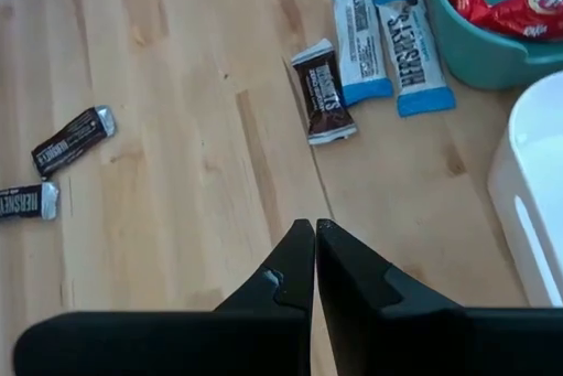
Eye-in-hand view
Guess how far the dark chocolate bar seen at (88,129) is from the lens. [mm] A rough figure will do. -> 304 mm.
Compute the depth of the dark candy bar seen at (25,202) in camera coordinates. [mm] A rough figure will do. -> 303 mm.
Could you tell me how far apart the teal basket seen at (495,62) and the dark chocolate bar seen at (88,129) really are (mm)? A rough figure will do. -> 299 mm.
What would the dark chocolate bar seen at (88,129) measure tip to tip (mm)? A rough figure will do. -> 81 mm.
